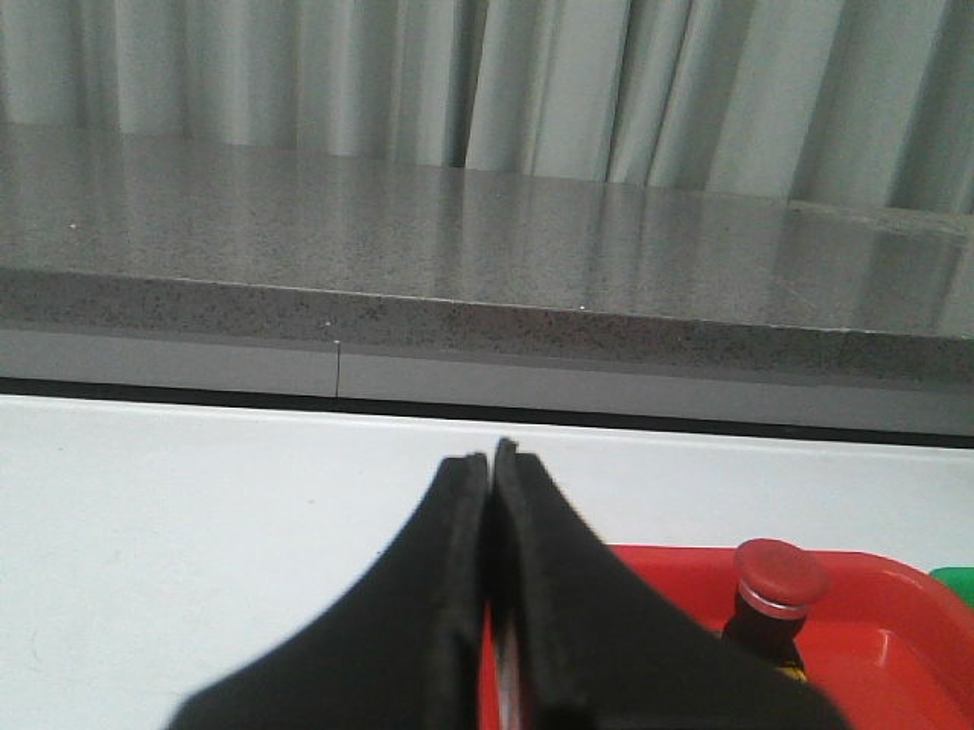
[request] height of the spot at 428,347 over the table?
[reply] 2.2 inches
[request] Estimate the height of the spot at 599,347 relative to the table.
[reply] 2.6 inches
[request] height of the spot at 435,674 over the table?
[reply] 8.8 inches
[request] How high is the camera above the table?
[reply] 10.7 inches
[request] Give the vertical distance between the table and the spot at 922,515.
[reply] 0.0 inches
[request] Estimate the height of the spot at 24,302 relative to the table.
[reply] 2.9 inches
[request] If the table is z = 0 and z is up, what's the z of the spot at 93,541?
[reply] 0.0 inches
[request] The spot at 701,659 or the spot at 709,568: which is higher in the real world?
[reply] the spot at 701,659
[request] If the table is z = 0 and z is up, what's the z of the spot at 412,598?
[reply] 8.6 inches
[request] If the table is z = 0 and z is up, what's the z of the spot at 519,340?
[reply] 2.7 inches
